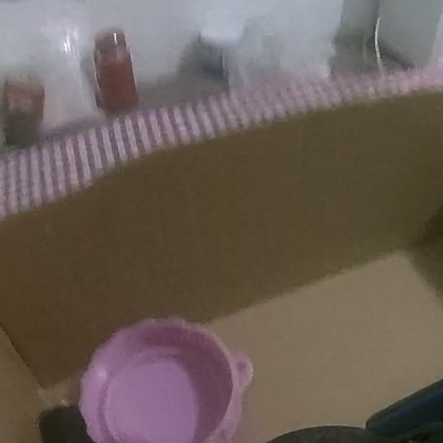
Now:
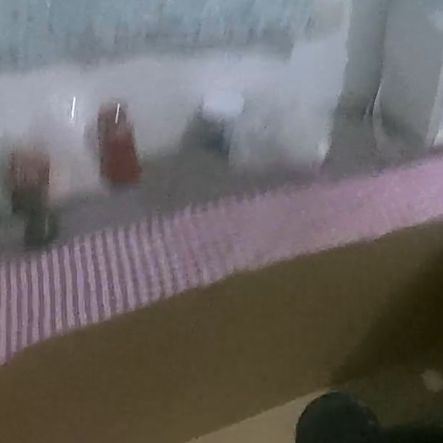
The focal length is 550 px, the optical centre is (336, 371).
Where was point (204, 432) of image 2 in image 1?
[282, 295]
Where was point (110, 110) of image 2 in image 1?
[107, 38]
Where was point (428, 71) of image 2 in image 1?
[429, 4]
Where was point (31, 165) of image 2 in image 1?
[25, 94]
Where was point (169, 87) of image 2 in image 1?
[168, 14]
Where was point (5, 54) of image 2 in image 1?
out of view
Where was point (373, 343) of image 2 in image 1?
out of view
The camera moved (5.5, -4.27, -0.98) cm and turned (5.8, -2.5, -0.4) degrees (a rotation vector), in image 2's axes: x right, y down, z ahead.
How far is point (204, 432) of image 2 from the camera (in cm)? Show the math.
Match in image 1: (282, 295)
Lens distortion: small
Corrected for the turn = (282, 295) rotated by (-5.8, 2.5, 0.4) degrees = (307, 351)
Disparity in x = 307 - 204 = 103 px
Pixels from centre = 307 - 336 = -29 px
Depth = (focal length * move right - pixels from centre * move ahead) / disparity = (550 * 5.5 - (-29) * (-0.98)) / 103 = (3025 - 28.42) / 103 = 2996.58 / 103 = 29.1 cm
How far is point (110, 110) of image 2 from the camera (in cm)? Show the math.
Match in image 1: (107, 38)
Lens distortion: too large to triangulate
Estimated depth ≈ 100.7 cm
